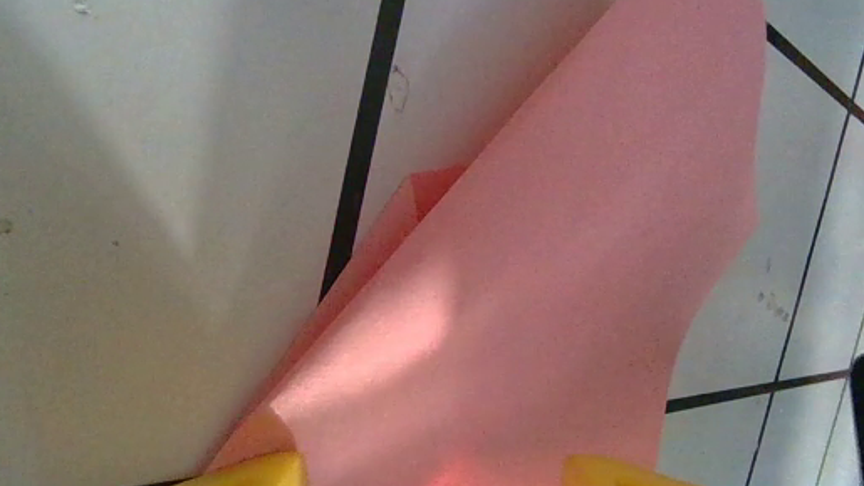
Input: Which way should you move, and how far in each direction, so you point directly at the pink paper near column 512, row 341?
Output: right by 1.4 centimetres, up by 0.5 centimetres
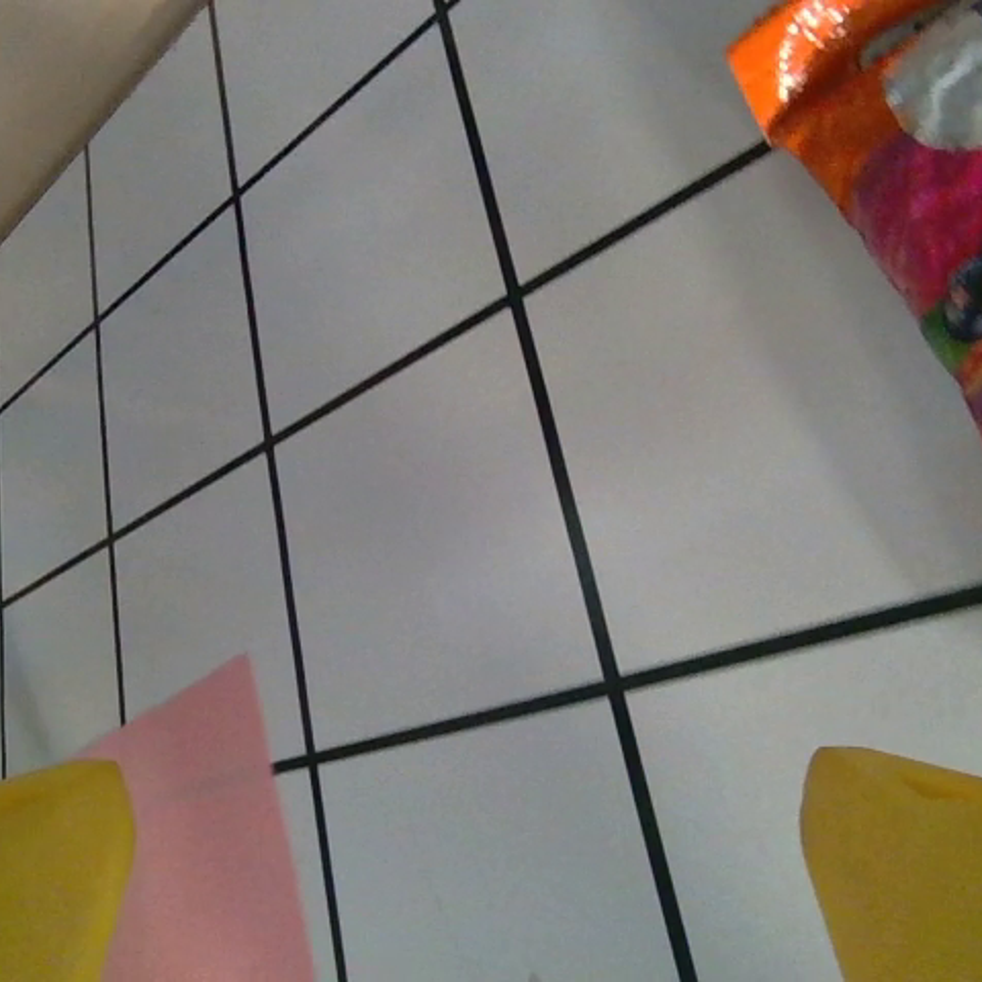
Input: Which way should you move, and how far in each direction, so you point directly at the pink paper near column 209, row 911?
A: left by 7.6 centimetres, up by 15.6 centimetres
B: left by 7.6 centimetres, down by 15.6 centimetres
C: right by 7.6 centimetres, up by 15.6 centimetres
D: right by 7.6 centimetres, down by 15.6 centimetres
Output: B
